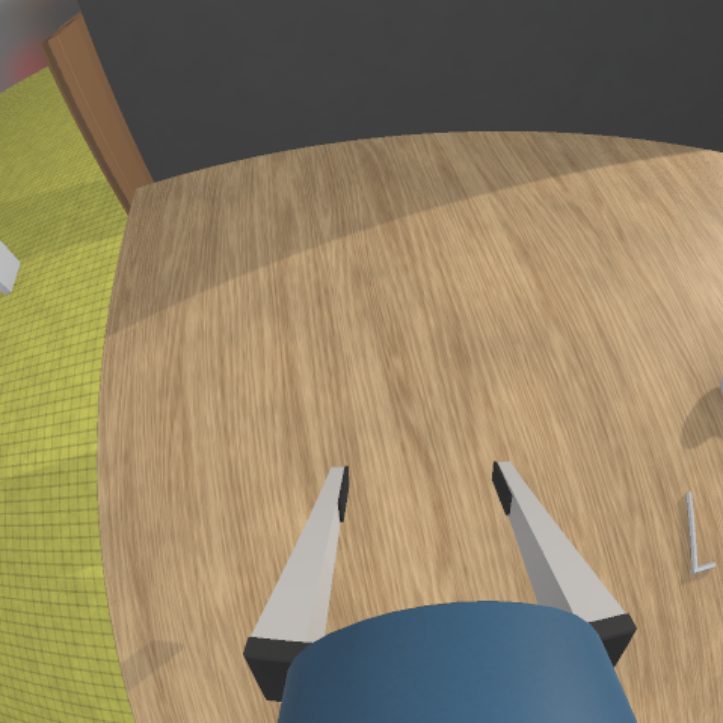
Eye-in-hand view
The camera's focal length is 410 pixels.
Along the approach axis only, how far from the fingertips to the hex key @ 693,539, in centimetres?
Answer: 1.6 centimetres
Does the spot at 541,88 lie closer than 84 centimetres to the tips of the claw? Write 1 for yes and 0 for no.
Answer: 1
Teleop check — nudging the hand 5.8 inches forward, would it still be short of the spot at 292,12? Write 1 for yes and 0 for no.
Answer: 1
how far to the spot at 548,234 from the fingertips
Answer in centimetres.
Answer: 22.9 centimetres
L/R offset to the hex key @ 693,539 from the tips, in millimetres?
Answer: 179 millimetres to the right
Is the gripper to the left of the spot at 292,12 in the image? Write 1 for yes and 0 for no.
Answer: 0
